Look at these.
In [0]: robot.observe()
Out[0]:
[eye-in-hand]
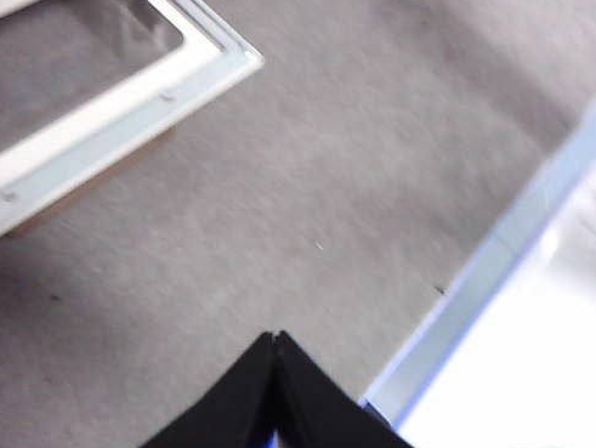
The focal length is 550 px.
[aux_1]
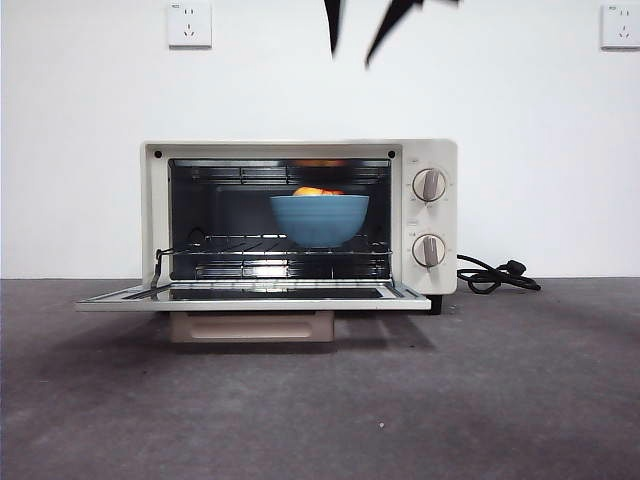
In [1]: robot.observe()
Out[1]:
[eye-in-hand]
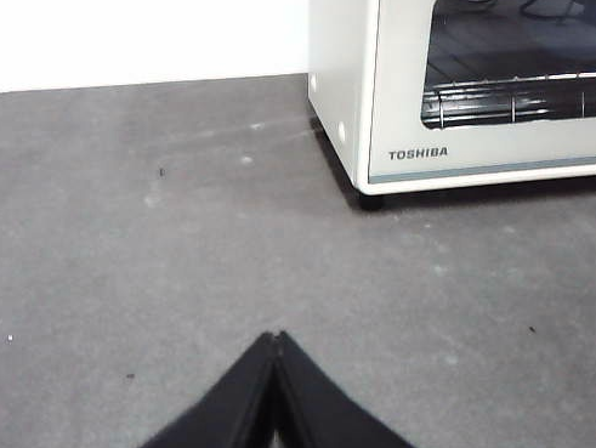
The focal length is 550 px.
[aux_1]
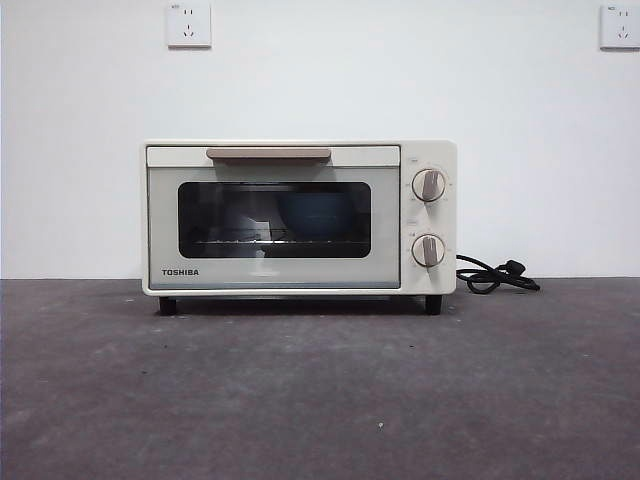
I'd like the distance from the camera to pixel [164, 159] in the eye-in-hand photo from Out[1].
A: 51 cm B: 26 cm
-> A
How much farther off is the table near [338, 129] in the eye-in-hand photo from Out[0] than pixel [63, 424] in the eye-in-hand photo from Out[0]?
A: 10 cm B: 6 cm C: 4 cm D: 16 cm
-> D
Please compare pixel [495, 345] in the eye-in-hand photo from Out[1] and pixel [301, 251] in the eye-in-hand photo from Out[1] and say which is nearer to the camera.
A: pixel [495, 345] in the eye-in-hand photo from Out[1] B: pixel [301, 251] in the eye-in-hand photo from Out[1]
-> A
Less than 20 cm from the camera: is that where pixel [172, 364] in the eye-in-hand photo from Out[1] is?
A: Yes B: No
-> B
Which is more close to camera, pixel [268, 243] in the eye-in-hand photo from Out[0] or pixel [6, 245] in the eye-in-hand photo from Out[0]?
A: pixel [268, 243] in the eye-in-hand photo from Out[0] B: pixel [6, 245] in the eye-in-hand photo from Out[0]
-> B
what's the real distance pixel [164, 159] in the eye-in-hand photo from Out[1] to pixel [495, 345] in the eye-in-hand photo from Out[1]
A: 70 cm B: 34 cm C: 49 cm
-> B
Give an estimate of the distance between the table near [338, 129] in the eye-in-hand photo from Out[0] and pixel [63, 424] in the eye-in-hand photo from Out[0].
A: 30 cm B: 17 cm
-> A
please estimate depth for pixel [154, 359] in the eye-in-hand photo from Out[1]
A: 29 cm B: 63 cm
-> A
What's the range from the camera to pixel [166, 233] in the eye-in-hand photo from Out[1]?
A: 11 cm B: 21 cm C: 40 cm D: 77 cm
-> C
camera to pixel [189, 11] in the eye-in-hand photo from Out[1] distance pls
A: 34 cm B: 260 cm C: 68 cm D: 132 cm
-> C
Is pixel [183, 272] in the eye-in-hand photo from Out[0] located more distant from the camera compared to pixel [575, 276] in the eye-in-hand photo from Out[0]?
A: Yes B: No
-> B
